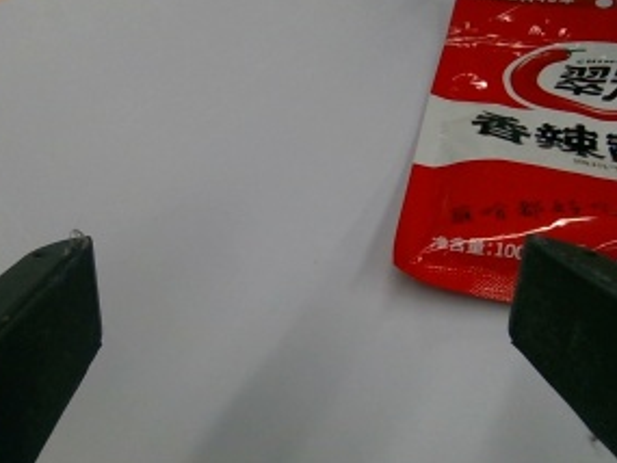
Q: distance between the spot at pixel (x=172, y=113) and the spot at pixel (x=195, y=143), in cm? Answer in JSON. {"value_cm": 3.0}
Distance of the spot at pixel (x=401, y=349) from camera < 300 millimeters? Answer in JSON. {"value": true}
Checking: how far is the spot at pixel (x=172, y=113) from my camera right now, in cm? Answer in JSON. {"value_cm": 24.8}
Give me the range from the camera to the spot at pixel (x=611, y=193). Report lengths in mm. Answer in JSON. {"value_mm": 186}
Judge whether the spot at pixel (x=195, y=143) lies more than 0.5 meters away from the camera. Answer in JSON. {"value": false}
